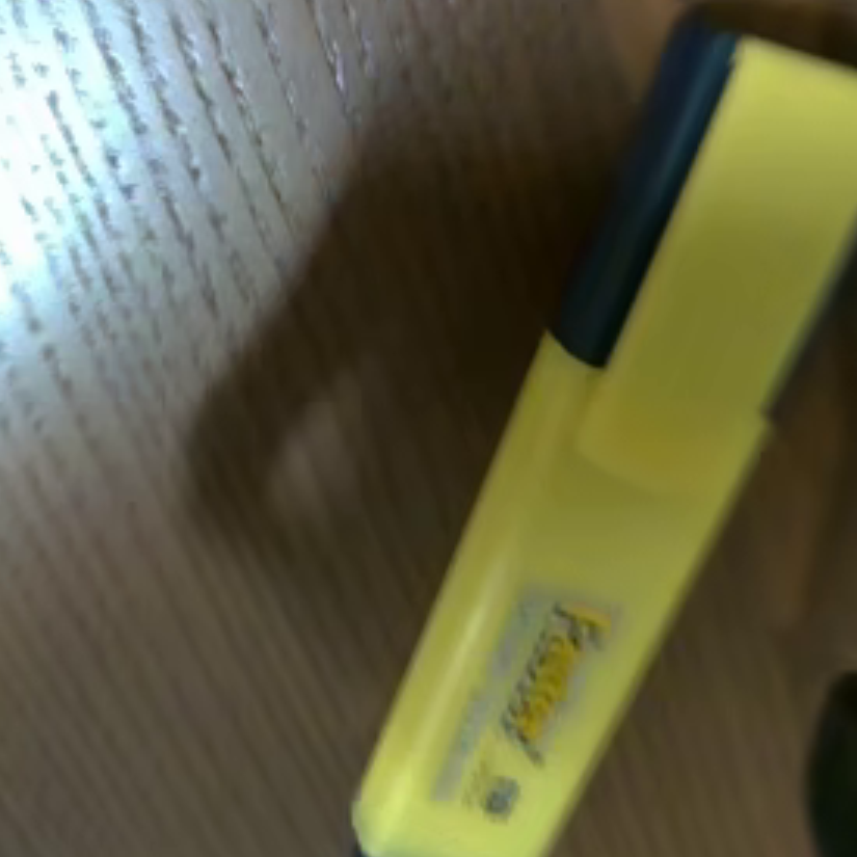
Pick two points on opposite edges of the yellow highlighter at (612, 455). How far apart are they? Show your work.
True span ≈ 2.4 cm
Edge pixels: (512, 413), (730, 506)
Span in pixels = √((730 − 512)² + (506 − 413)²) = 237 px
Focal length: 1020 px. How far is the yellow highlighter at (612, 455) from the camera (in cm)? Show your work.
Depth = focal length × true span ÷ span in pixels = 1020 × 2.4 ÷ 237 = 10.3 cm
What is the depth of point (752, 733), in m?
0.135
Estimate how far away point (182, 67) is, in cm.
10.5
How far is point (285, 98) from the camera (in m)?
0.105
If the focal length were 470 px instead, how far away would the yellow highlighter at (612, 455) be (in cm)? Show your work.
Depth = focal length × true span ÷ span in pixels = 470 × 2.4 ÷ 237 = 4.8 cm
